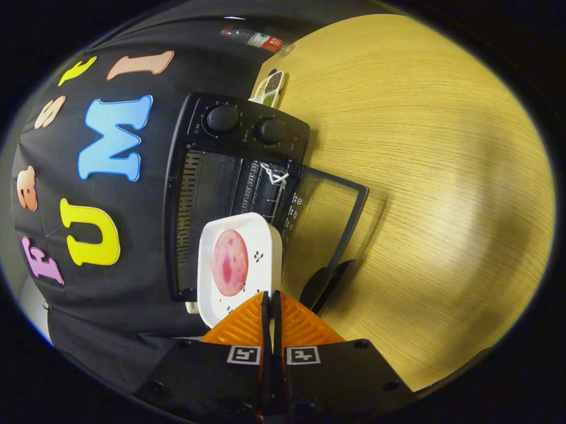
1. I'd like the distance from the camera to the small printed box located at <270, 87>. In inches, please.
Approx. 15.2 inches
2. How far apart, point to point, are the small printed box located at <270, 87> and point <269, 117>? In inches, please.
Approx. 11.9 inches
3. Say the depth of point <324, 114>. In inches, please.
Approx. 9.7 inches
4. From the camera, how far is point <296, 270>? In inches, please.
Approx. 9.9 inches
5. Tell me how far into the scene the wooden table located at <424, 146> sits, measured from the camera. In inches, please.
Approx. 5.2 inches
6. Where along the depth axis is point <159, 211>, counting from the camera? In inches, please.
Approx. 22.3 inches
7. Looking at this photo, is point <118, 178> farther from the camera than point <269, 117>? Return a boolean.
True
8. What's the camera depth reading for point <312, 146>? In inches, please.
Approx. 10.3 inches
